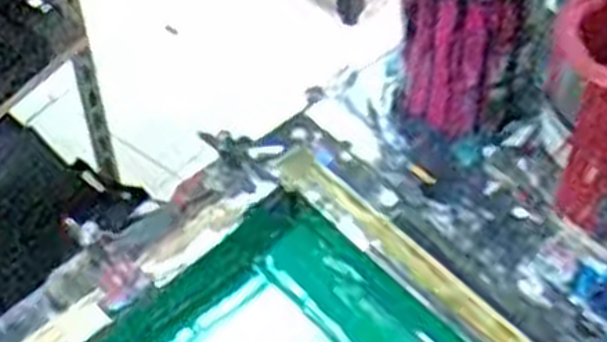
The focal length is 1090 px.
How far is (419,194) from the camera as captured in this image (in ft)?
2.672

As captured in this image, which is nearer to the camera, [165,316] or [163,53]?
[165,316]

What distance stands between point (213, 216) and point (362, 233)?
104 millimetres

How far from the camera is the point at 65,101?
198.9cm

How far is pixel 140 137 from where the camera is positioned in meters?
2.145

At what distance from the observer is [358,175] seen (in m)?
0.823

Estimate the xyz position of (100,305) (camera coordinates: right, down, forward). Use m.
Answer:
(-0.132, 0.087, 0.714)

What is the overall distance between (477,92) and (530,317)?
175 mm

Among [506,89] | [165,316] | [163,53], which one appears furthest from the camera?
[163,53]

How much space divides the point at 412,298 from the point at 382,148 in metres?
0.153

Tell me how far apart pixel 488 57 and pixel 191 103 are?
141.2 centimetres

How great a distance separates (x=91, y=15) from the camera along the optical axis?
212.8 cm

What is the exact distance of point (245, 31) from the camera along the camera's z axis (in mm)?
2155

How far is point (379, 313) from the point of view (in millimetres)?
739

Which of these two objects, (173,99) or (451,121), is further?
(173,99)

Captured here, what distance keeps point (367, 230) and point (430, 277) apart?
55mm

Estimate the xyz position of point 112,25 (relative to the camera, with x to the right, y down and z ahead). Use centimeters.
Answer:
(-37.6, -28.6, 213.8)

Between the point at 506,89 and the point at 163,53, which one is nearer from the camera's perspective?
the point at 506,89

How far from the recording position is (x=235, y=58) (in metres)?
2.162

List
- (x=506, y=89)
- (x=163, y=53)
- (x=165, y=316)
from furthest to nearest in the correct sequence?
(x=163, y=53) > (x=506, y=89) > (x=165, y=316)

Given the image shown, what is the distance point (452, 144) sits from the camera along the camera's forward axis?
2.750 ft

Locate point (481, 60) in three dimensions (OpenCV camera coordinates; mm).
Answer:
(132, -82, 800)

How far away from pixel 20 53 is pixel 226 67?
2.376ft
